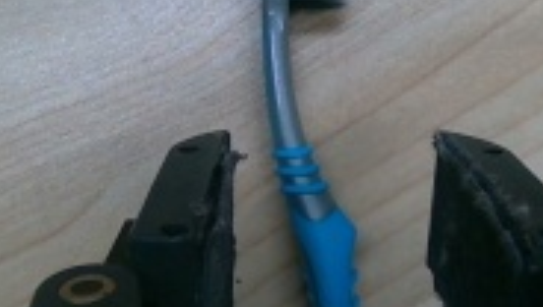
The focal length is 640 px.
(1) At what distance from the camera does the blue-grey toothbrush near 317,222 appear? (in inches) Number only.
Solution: 4.6
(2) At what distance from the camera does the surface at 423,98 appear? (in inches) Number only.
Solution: 5.0
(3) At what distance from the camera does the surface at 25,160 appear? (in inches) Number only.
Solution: 5.2
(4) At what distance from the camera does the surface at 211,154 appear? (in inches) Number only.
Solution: 3.6
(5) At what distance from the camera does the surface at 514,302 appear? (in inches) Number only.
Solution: 2.9
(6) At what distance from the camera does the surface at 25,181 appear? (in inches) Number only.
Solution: 5.1
